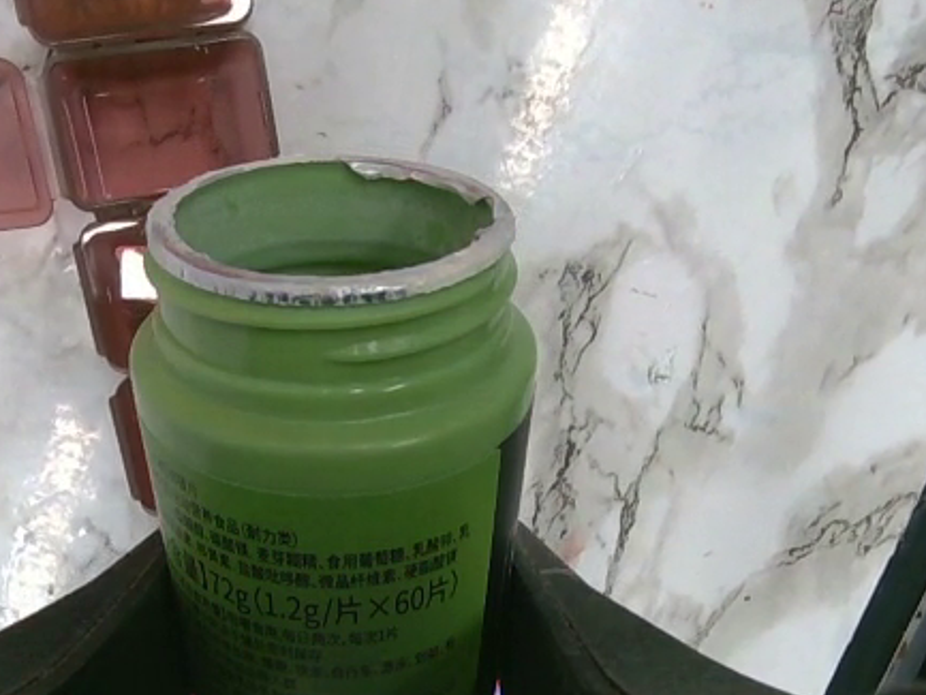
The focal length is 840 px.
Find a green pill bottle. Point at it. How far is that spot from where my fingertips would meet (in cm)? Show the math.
Where the fingertips would meet: at (350, 539), depth ≈ 14.9 cm
Green pill bottle: at (330, 368), depth ≈ 8.4 cm
Ahead = object depth − fingertip depth = 8.4 − 14.9 = -6.5 cm
Right of the fingertips ≈ 0.1 cm
Down from the fingertips ≈ -2.5 cm
Straight-line distance = √(ahead² + right² + down²) = √((-6.5)² + 0.1² + (-2.5)²) = 7.0 cm
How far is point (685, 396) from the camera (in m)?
0.202
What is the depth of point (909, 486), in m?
0.220
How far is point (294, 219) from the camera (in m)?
0.109
